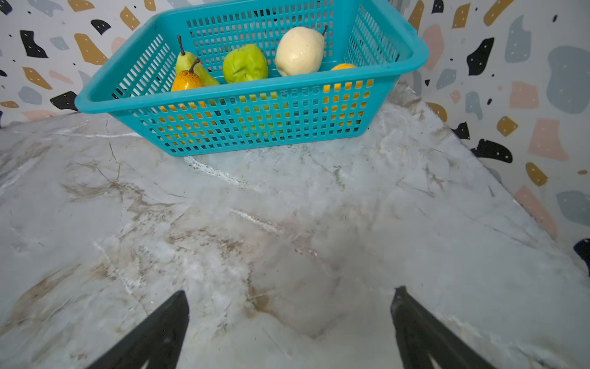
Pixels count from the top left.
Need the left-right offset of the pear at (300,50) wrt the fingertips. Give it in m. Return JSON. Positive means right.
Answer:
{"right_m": 0.011}
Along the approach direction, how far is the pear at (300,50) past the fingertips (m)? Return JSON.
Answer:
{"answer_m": 0.294}
